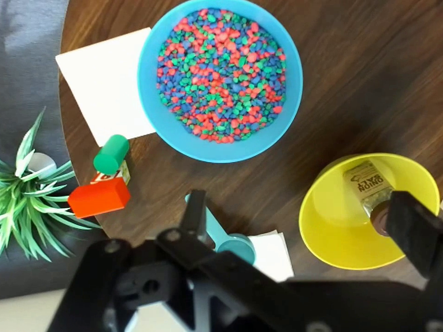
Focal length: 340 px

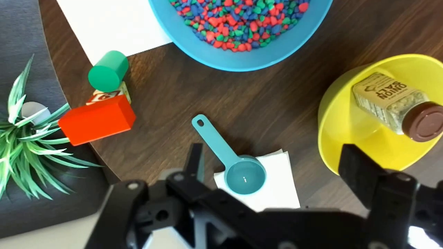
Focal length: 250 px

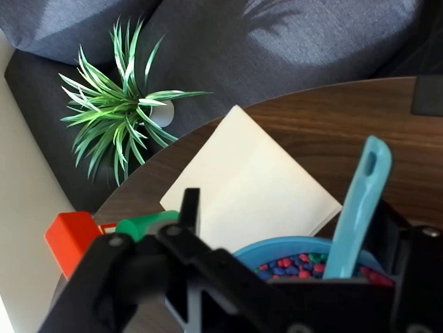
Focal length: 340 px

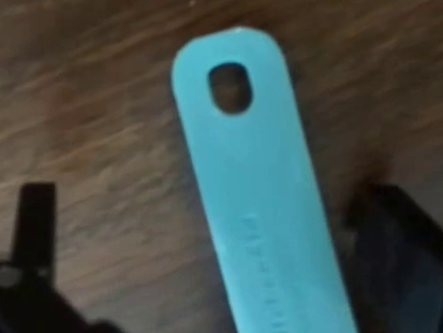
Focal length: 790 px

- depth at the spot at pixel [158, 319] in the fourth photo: 196 mm
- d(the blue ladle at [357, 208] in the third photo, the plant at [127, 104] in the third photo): 869 mm
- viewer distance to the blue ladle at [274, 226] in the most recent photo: 163 mm
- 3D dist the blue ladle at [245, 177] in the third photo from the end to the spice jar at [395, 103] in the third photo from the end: 212 mm
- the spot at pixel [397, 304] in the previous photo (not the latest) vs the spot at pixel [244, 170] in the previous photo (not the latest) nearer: the spot at pixel [397, 304] in the previous photo (not the latest)
